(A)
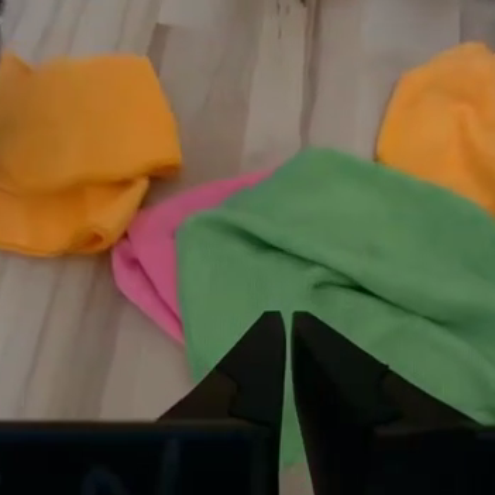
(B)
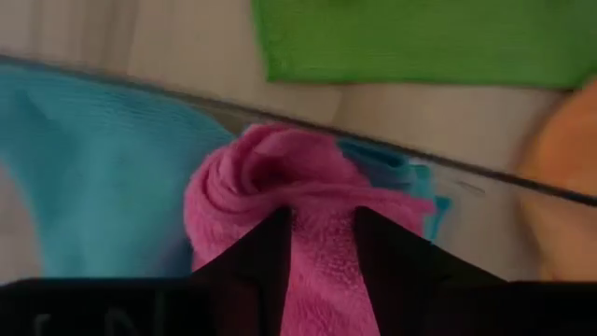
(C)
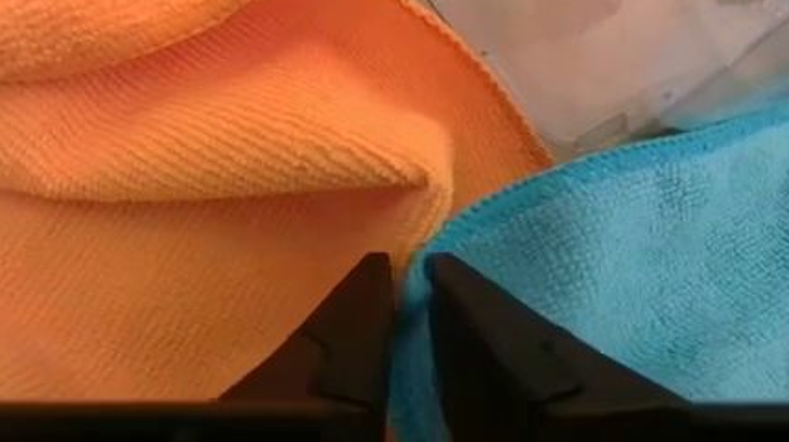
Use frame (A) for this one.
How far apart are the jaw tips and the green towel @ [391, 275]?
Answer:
Approximately 21 centimetres.
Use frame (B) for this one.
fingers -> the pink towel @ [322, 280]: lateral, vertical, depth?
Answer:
0 centimetres to the left, 3 centimetres down and 1 centimetre forward in the gripper frame.
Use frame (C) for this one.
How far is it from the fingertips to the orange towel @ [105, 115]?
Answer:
Close to 7 centimetres.
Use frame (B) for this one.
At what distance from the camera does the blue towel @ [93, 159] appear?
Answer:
It's roughly 16 centimetres from the lens.
